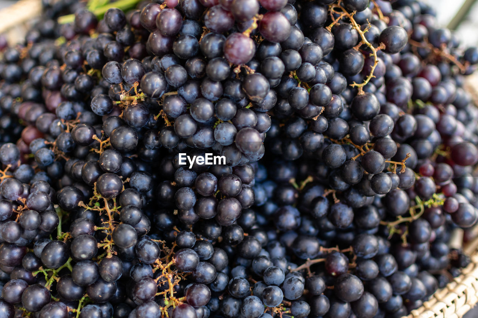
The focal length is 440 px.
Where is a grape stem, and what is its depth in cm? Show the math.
Position in the image: (319, 260)
Edges: (290, 271), (351, 246)
Size in the image = √((351 - 290)² + (271 - 246)²) = 66 px
Actual size ≈ 4.1 cm
Distance = focal length × actual size / size in the image = 440 × 4.1 / 66 = 27.3 cm
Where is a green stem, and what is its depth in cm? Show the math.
Position in the image: (58, 271)
Edges: (44, 285), (72, 259)
Size in the image = √((72 - 44)² + (285 - 259)²) = 38 px
Actual size ≈ 2.1 cm
Distance = focal length × actual size / size in the image = 440 × 2.1 / 38 = 24.3 cm
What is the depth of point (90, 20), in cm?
33.1
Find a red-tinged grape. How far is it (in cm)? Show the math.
Position in the image: (239, 49)
Edges: (228, 36), (249, 60)
Size in the image = √((249 - 228)² + (60 - 36)²) = 32 px
Actual size ≈ 1.6 cm
Distance = focal length × actual size / size in the image = 440 × 1.6 / 32 = 22.0 cm
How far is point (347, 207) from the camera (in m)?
0.272
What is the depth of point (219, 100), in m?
0.232
